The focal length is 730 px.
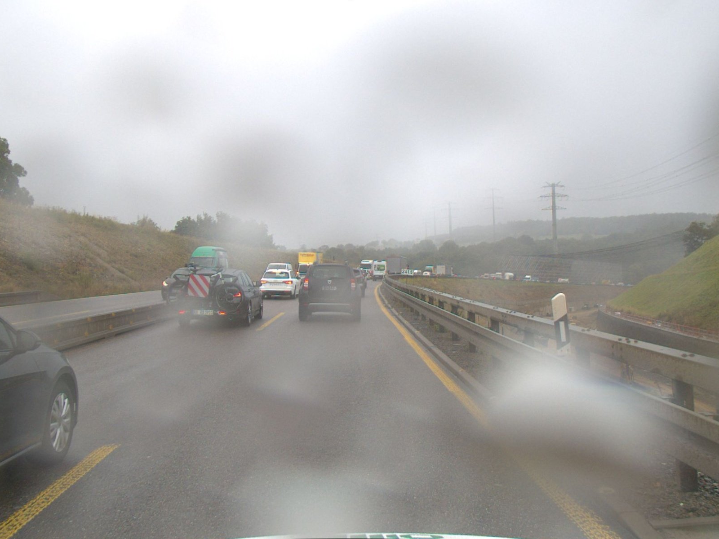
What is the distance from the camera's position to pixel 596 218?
264 inches

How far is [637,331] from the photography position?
6.61 meters

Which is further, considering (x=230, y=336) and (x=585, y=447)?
(x=230, y=336)

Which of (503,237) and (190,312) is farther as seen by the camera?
(190,312)

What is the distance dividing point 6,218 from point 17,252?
9621 millimetres

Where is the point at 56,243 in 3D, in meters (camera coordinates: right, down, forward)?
(-23.71, -1.96, 56.47)

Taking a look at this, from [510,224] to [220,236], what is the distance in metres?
11.1

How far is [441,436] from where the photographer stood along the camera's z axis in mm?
6745

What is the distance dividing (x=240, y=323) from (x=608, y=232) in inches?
471

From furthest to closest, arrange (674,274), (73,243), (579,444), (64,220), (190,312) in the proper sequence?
(64,220)
(73,243)
(190,312)
(579,444)
(674,274)

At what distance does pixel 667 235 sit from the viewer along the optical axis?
6548 mm

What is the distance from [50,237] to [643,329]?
187 ft

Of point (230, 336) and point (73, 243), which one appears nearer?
point (230, 336)

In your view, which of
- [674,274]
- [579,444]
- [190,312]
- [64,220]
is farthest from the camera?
[64,220]

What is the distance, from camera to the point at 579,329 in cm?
669

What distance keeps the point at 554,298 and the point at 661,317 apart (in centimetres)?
93

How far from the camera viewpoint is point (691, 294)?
653cm

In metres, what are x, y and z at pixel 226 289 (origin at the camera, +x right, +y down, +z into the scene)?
(-3.12, 0.45, 17.01)

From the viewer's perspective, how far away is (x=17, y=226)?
54148 millimetres

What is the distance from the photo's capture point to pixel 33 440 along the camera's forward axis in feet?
16.6

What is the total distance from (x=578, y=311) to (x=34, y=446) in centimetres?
467

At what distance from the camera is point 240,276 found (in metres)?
17.1

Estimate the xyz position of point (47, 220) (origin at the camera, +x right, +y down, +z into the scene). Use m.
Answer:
(-27.12, -4.09, 62.62)
